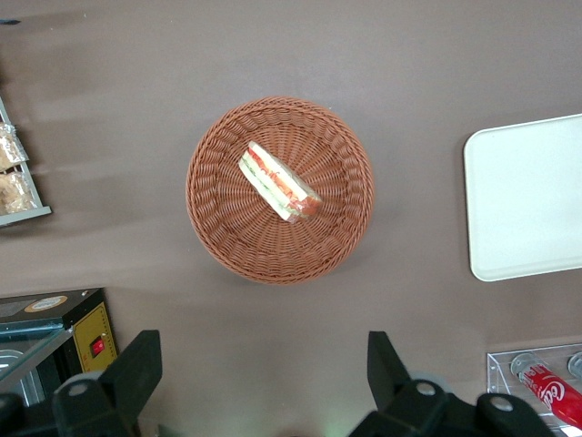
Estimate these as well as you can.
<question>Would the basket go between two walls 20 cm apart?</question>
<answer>no</answer>
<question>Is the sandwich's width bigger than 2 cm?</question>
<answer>yes</answer>
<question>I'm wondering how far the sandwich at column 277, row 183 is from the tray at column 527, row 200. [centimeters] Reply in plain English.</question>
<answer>I'd say 43.8 cm.</answer>
